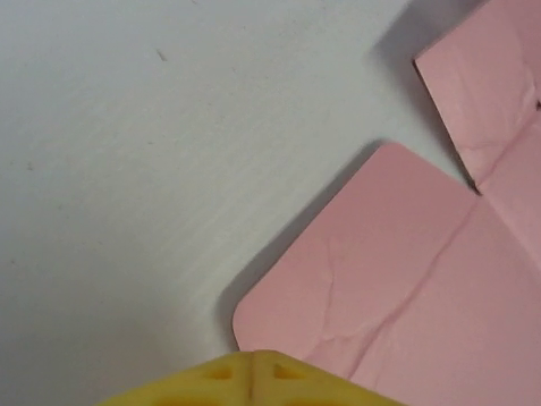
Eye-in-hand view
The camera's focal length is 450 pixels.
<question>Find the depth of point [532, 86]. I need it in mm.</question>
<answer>159 millimeters.</answer>
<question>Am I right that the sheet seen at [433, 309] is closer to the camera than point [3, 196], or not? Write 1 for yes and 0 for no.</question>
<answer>0</answer>
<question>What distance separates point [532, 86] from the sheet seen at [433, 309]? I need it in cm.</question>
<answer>8.8 centimeters.</answer>
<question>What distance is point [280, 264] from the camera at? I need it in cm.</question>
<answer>11.5 centimeters.</answer>
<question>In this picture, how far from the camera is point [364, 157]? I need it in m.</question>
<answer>0.129 meters.</answer>
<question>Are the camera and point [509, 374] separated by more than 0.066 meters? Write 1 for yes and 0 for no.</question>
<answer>1</answer>
